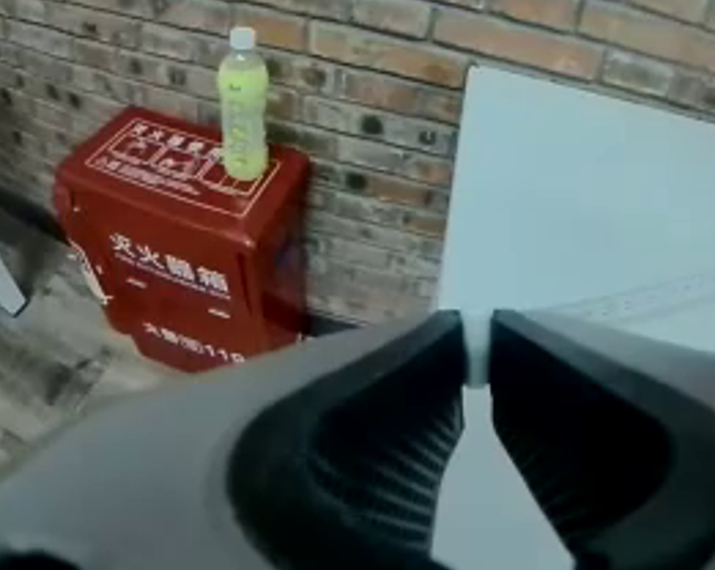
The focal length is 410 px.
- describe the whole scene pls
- The two dark, ribbed gripper fingers are in the foreground, in front of a plain pale surface on the right. On the left, a red box with white Chinese lettering sits on the floor against a brick wall. A white-capped bottle of yellow-green liquid stands on top of it.
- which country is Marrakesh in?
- Marrakesh is in Morocco.
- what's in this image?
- A gripper's view of a brick wall, with a bottle of yellow-green liquid standing on a red fire extinguisher box and a pale flat surface to the right.
- What's the range from the camera to the red box at column 179, row 231 (centimetres)?
- About 58.3 cm
- Compute the depth of pixel column 228, row 75 in camera coordinates. Give it in centimetres.
- About 46.6 cm
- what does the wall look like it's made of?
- It looks like brick, or a brick-patterned covering.
